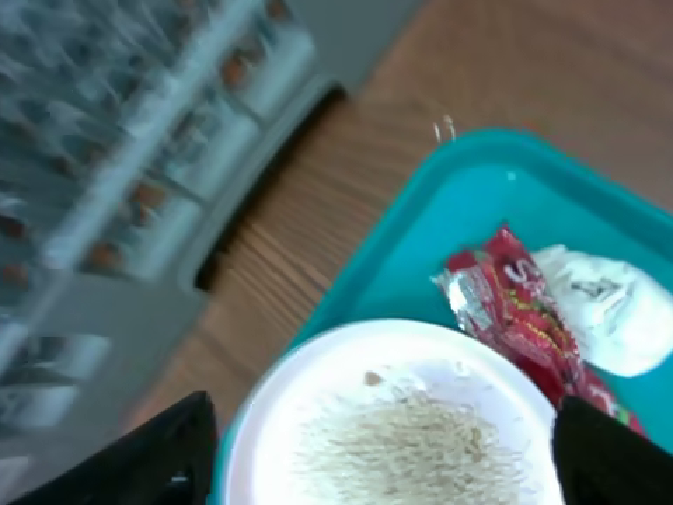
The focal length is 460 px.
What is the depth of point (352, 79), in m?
0.282
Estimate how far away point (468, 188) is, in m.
0.260
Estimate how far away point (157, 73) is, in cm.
18.8
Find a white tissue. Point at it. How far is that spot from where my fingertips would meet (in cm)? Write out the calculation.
Where the fingertips would meet: at (381, 418), depth ≈ 9.5 cm
White tissue: at (621, 314), depth ≈ 19.9 cm
Ahead = object depth - fingertip depth = 19.9 - 9.5 = 10.4 cm
Right of the fingertips ≈ 10.5 cm
Down from the fingertips ≈ -0.7 cm
Distance = sqrt(ahead^2 + right^2 + down^2) = sqrt(10.4^2 + 10.5^2 + (-0.7)^2) = 14.8 cm
